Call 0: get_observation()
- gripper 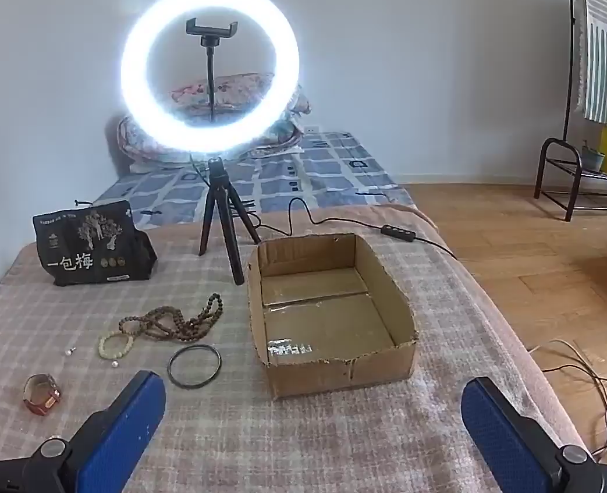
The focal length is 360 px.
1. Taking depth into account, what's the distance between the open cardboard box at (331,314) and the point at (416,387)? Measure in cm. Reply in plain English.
About 15.9 cm, straight-line.
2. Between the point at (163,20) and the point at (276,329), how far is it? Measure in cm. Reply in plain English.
45.5 cm or so.
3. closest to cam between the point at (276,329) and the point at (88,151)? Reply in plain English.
The point at (276,329) is closer to the camera.
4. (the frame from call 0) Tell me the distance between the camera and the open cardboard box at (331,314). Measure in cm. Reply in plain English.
Roughly 47.9 cm from the viewpoint.
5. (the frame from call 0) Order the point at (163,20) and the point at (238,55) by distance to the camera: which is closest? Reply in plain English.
That's the point at (163,20).
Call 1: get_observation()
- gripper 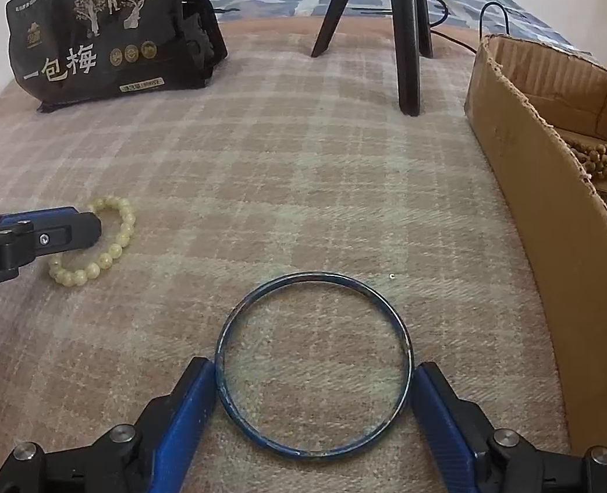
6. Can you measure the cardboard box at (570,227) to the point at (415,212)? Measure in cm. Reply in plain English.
About 7.7 cm apart.
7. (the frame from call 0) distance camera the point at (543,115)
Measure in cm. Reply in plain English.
About 175.0 cm from the camera.
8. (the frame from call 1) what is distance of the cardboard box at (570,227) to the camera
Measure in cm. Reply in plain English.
It's roughly 9.9 cm from the lens.
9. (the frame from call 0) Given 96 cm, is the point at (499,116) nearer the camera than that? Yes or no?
no
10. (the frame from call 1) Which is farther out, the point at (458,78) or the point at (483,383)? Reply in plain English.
That's the point at (458,78).
